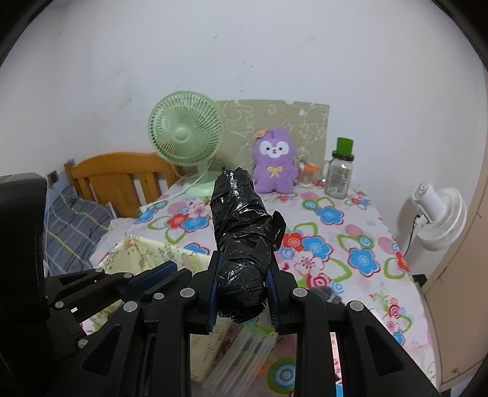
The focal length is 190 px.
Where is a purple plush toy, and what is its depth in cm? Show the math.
Pixel: (273, 152)
Edges: (254, 160), (293, 160)
Span in the image = 293 − 254 = 39 px
Actual span ≈ 12.1 cm
Distance = focal length × actual span / span in the image = 190 × 12.1 / 39 = 58.9 cm
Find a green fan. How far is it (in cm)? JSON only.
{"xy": [185, 123], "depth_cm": 42.1}
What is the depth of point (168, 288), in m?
0.115
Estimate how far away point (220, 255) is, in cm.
11.0
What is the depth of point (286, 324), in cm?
6.3
